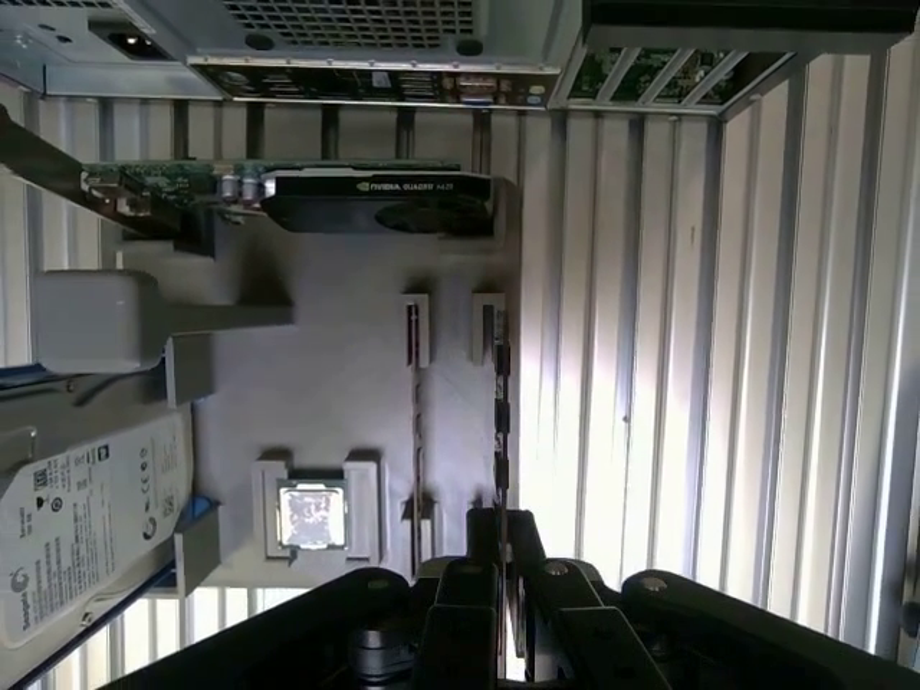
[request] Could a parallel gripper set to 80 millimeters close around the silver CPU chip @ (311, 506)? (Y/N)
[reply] Y
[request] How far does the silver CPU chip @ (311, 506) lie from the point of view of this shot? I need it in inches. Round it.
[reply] roughly 11 inches
